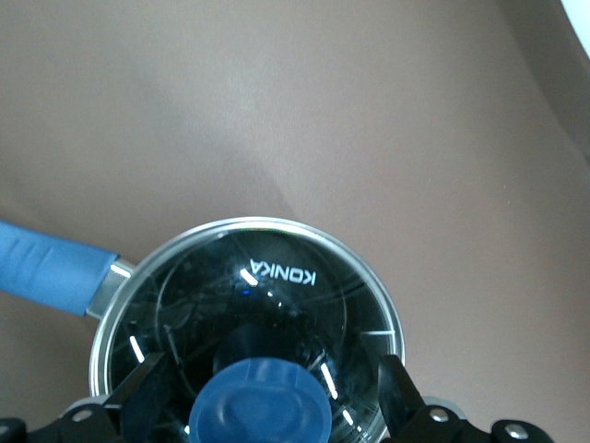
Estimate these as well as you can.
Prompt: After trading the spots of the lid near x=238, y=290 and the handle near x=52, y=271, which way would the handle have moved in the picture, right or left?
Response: Right.

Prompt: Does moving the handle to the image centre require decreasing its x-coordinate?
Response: No.

